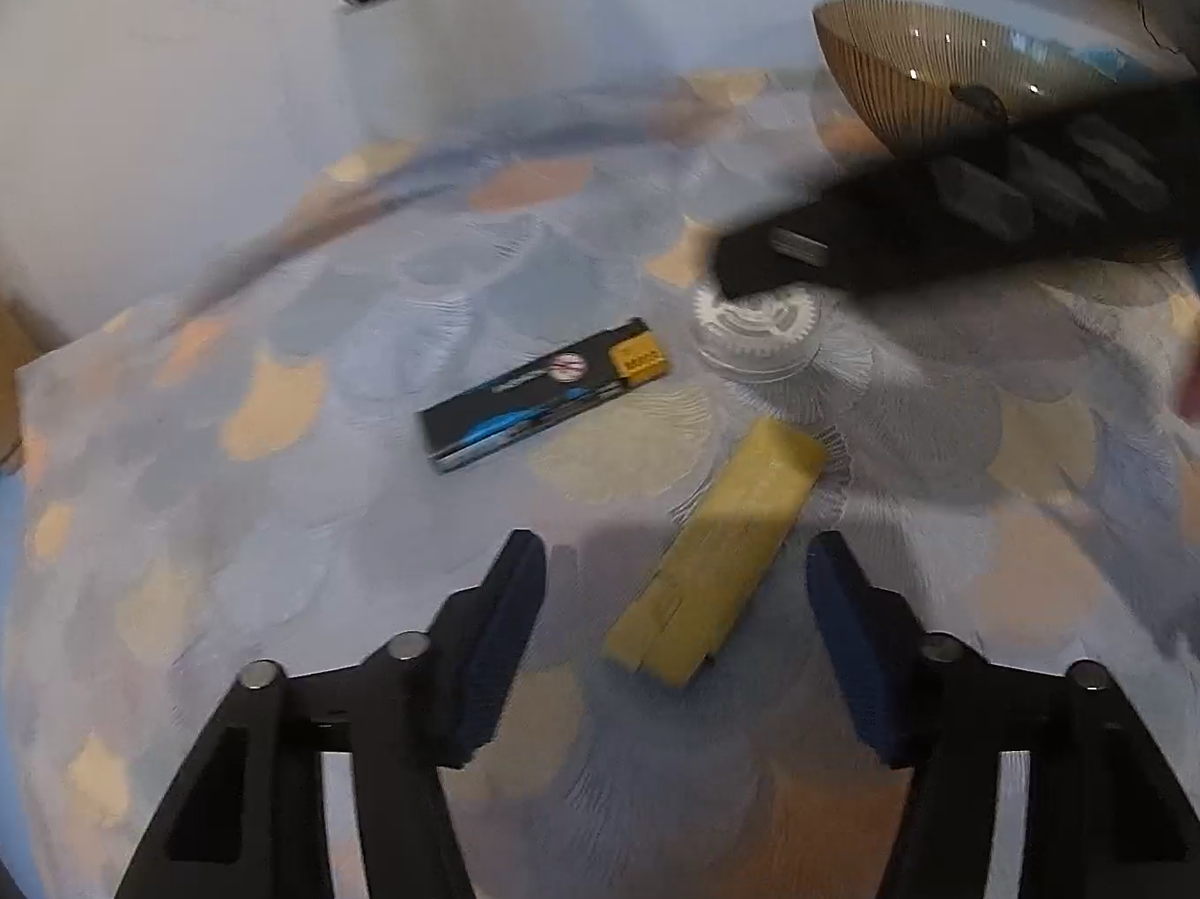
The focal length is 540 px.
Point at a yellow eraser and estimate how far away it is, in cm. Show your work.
Pixel: (723, 550)
Edge pixels: (683, 527), (758, 579)
Span in the image = √((758 − 683)² + (579 − 527)²) = 91 px
Real span ≈ 2.3 cm
Depth = focal length × real span / span in the image = 540 × 2.3 / 91 = 13.6 cm
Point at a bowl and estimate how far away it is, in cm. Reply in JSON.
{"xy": [890, 49], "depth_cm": 28.0}
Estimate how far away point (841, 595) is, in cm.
9.0
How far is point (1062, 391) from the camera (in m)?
0.165
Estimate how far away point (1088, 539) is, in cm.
13.1
